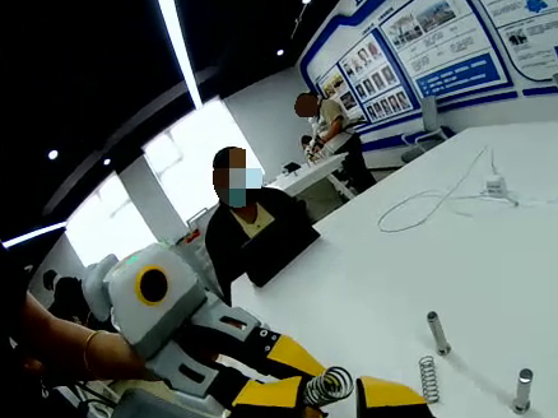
Is point 376,367 at less than 0.2m from the camera? -> no
I'm wondering how far point 390,98 is from point 497,130. -> 2.62m
When you look at this picture and think about how far things are from the camera, which would you say is nearer, point 350,98 or point 223,136? -> point 350,98
How much distance separates the camera from point 429,138? -> 2.40m
From the camera's viewpoint, is point 390,98 closer in than point 400,69? -> no
Find the depth of point 497,130. -> 0.73m
